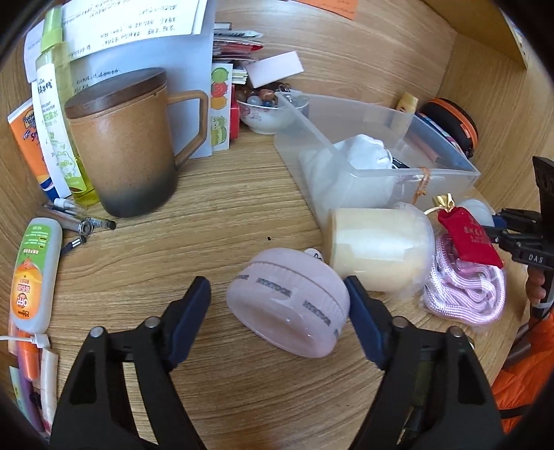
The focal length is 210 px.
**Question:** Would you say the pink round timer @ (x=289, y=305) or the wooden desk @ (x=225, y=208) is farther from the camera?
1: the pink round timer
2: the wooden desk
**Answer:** 2

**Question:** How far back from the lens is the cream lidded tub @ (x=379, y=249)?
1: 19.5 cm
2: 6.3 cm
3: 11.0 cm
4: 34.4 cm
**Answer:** 3

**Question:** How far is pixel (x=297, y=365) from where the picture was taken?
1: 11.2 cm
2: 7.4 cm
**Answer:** 1

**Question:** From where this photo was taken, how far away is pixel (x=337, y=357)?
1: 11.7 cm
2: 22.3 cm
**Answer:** 1

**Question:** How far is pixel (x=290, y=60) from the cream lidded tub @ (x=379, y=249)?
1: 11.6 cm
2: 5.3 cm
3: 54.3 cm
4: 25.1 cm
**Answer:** 4

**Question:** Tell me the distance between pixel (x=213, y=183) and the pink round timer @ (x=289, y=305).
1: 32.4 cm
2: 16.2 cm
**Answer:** 2

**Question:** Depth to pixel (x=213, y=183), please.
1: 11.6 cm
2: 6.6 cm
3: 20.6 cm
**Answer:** 3

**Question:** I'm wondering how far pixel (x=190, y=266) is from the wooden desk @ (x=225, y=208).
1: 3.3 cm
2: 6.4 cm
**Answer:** 2

